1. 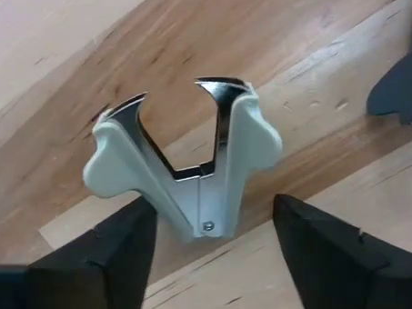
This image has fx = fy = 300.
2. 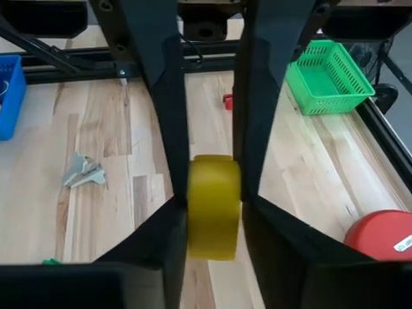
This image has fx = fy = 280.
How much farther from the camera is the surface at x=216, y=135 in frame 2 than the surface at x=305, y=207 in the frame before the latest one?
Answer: 37.1 centimetres
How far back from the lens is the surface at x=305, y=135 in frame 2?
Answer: 47.8 centimetres
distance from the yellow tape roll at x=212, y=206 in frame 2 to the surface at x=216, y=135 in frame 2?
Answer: 37.4 centimetres
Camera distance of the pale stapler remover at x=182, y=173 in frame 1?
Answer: 9.0 centimetres
